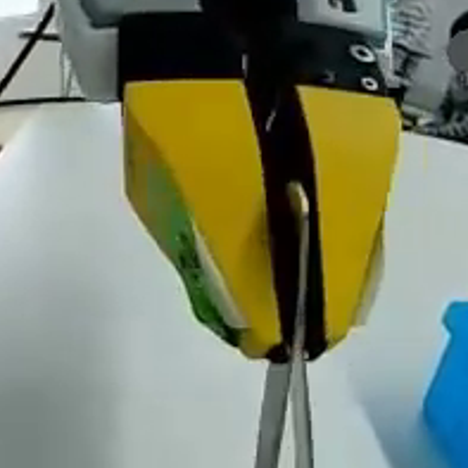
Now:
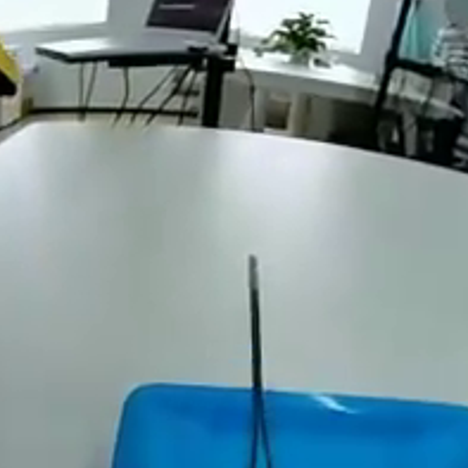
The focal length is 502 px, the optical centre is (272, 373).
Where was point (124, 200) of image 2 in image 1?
hidden
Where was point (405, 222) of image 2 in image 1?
[437, 187]
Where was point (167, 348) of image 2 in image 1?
hidden
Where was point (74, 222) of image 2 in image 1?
hidden
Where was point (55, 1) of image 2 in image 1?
out of view
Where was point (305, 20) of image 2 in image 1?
out of view
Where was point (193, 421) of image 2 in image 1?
out of view
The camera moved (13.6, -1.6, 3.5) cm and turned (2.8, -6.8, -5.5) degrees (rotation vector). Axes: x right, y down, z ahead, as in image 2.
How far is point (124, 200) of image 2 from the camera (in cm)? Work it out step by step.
In image 1: hidden, so can't triangulate
Depth by eye ≈ 40.3 cm
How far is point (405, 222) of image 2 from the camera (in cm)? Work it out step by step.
In image 1: (437, 187)
Lens distortion: too large to triangulate
Depth by eye ≈ 46.7 cm
